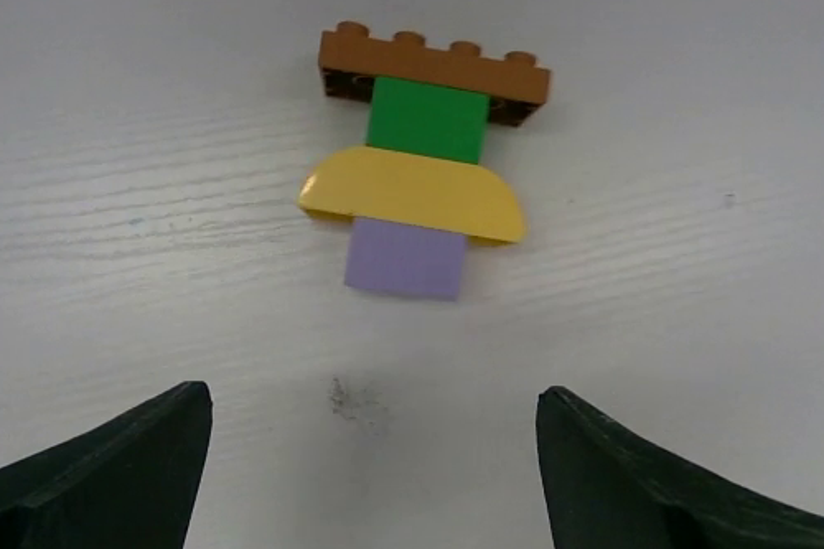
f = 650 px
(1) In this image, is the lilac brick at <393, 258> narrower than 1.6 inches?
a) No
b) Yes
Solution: b)
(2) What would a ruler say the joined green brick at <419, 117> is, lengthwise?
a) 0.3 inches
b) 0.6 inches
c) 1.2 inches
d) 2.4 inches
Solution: c)
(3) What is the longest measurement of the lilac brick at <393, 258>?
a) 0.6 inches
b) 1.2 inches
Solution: b)
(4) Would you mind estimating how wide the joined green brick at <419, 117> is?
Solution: 0.7 inches
